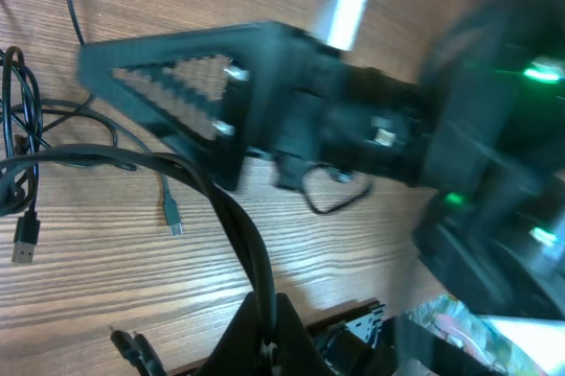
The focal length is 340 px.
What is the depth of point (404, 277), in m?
0.712
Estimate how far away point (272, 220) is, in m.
0.459
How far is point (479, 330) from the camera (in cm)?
212.9
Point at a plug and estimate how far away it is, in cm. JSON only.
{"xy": [26, 233], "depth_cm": 27.2}
